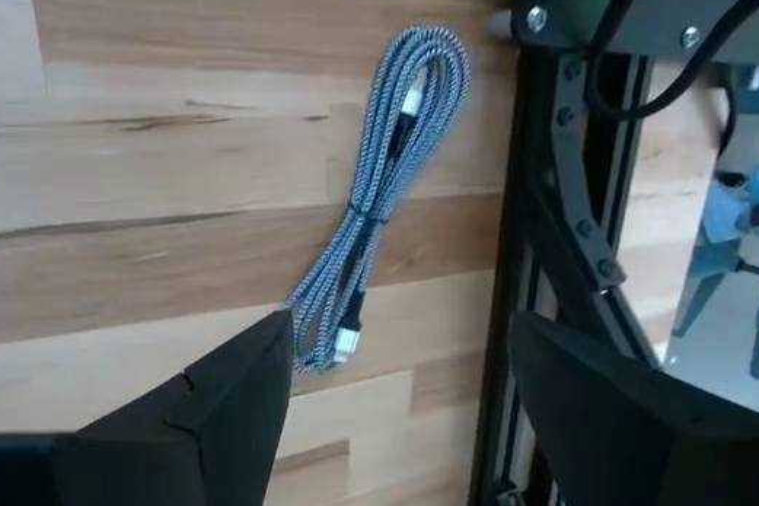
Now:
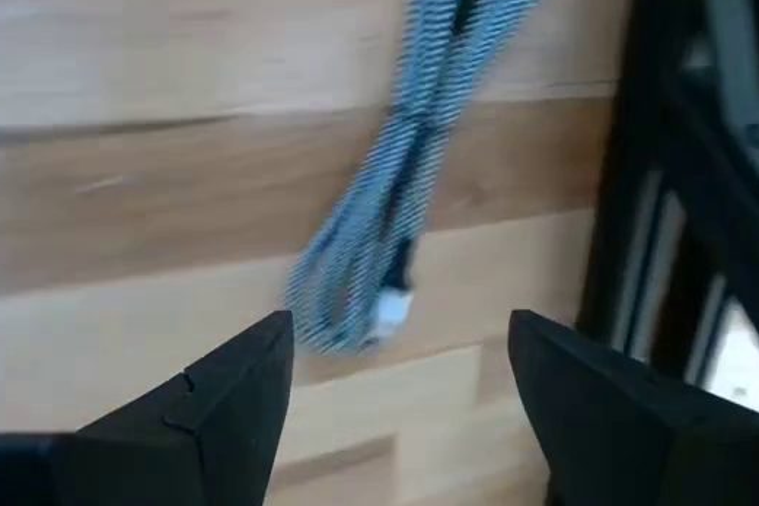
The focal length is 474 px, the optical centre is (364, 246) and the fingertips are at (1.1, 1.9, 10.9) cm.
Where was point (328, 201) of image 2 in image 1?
[304, 266]
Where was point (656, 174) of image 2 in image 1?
[530, 248]
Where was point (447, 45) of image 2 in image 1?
[386, 166]
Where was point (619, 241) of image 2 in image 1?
[511, 293]
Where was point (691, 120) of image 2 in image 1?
[548, 214]
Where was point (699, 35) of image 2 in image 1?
[551, 164]
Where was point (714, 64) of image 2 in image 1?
[557, 184]
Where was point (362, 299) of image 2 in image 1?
[328, 333]
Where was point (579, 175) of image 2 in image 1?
[482, 246]
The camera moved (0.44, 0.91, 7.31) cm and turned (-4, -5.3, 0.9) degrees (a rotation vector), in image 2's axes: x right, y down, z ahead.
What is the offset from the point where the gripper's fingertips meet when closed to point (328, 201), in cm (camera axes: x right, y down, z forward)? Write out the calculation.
Same point in image 1: (304, 266)
Lens distortion: small
With the camera's turn undone = (304, 266) rotated by (4, 5.3, -0.9) degrees = (348, 233)
Shift in y = 233 - 201 = 32 px
Pixels from centre = 233 - 246 = -13 px
Depth = (focal length * move down - pixels from centre * move ahead) / shift = (474 * 0.91 - (-13) * 7.31) / 32 = (431.34 - (-95.03)) / 32 = 526.37 / 32 = 16.4 cm
Right of the camera = (x - centre x) * depth / focal length = (328 - 364) * 16.4 / 474 = -1.2 cm
Down from the camera = (y - centre y) * depth / focal length = (201 - 246) * 16.4 / 474 = -1.6 cm
From the fingertips = (right, down, depth) - fingertips = (-1.2, -1.6, 16.4) - (1.1, 1.9, 10.9) = (-2.3, -3.5, 5.5) cm
Is that point where the fingertips would close? no
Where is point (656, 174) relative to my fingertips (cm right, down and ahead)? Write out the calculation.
Same point in image 1: (530, 248)
Lens distortion: small
With the camera's turn undone = (530, 248) rotated by (4, 5.3, -0.9) degrees = (581, 211)
Shift in x = 581 - 656 = -75 px
Pixels from centre = 581 - 364 = 217 px
Depth = (focal length * move right - pixels from centre * move ahead) / shift = (474 * 0.44 - 217 * 7.31) / (-75) = (208.56 - 1586.27) / (-75) = -1377.71 / (-75) = 18.4 cm
Right of the camera ~ 11.5 cm
Down from the camera ~ -2.8 cm
From the fingertips = (right, down, depth) - fingertips = (11.5, -2.8, 18.4) - (1.1, 1.9, 10.9) = (10.4, -4.7, 7.5) cm
Is that point where the fingertips would close? no
